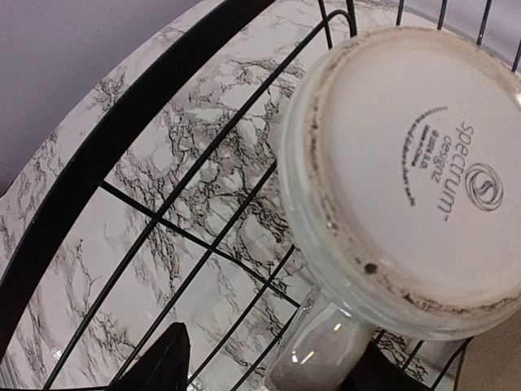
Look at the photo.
How far is the upturned mug at x=407, y=163 from the end of the gripper fingers?
(1) 3.0 inches
(2) 1.7 inches
(3) 5.4 inches
(4) 0.9 inches
1
